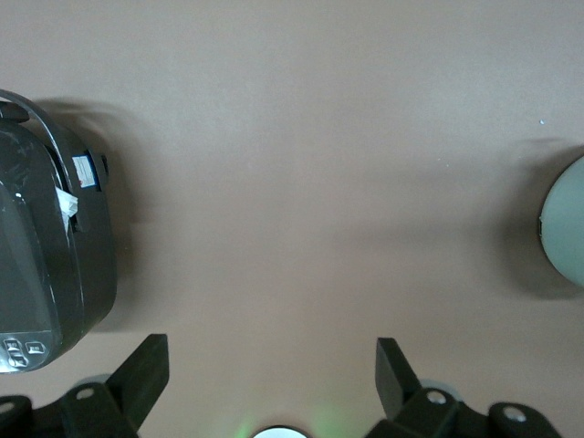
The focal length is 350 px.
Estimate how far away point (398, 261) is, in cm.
61.7
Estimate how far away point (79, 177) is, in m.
0.491
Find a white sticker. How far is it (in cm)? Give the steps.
Pixel: (82, 161)
Edge pixels: (80, 156), (89, 186)
Apparent size = sqrt((89 - 80)^2 + (186 - 156)^2) = 31 px
True size: about 4.4 cm
Depth = focal length * true size / apparent size = 350 * 4.4 / 31 = 49.7 cm
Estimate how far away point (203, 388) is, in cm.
68.3
